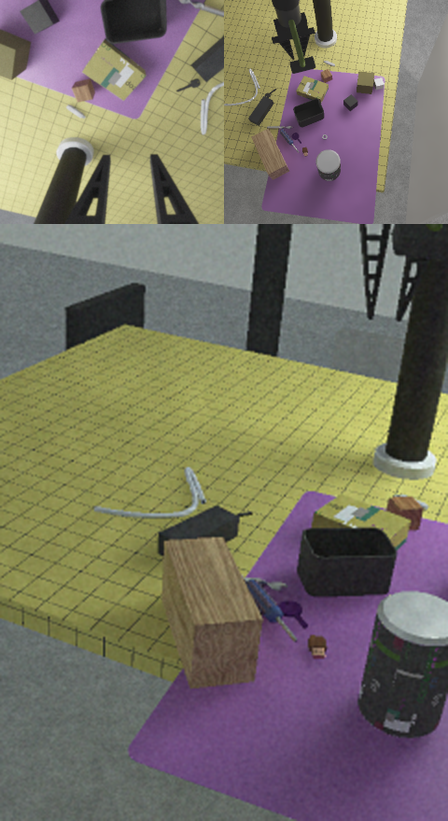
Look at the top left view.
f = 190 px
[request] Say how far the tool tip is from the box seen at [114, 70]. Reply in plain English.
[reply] It's 25.5 centimetres.
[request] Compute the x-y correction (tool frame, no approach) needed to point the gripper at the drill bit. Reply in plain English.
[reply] Adjust 12.8 centimetres right and 7.1 centimetres up.
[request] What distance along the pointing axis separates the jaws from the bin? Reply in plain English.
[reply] 28.0 centimetres.
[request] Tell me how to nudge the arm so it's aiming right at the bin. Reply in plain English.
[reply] 0.9 centimetres right and 5.2 centimetres up should do it.
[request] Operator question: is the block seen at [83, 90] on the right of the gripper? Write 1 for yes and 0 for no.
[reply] 0
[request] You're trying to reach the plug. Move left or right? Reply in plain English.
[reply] For the plug, it's left.
